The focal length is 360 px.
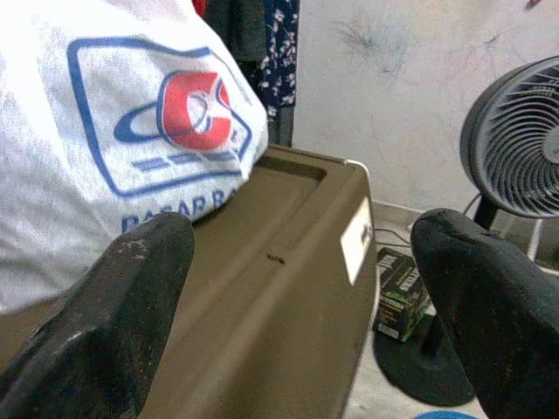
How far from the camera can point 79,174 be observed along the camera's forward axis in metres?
0.193

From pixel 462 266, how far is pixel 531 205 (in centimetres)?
62.8

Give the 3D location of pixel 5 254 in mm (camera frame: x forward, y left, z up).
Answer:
(183, 143, -22)

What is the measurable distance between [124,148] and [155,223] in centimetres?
15.2

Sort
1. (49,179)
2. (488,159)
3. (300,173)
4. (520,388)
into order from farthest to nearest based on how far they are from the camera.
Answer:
(488,159) > (300,173) > (49,179) > (520,388)

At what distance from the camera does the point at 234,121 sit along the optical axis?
0.296 m

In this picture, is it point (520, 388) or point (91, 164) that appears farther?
point (91, 164)

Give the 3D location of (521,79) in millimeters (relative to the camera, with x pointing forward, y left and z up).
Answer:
(526, -356, 197)

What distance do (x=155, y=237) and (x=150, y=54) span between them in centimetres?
18.8

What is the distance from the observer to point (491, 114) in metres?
0.549

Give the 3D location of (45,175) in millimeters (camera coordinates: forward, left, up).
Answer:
(181, 121, 18)

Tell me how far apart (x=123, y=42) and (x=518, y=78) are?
557 millimetres

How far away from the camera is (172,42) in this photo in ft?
0.776

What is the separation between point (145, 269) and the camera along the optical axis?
0.068 meters

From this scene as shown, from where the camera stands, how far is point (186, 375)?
183mm

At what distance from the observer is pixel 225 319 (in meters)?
0.210

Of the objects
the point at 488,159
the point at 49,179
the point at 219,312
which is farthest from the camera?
the point at 488,159

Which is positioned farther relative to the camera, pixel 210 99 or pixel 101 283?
pixel 210 99

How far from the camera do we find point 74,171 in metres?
0.191

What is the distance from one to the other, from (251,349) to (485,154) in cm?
53.2

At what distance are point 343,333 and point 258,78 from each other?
2.528ft

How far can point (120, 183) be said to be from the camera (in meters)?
0.213
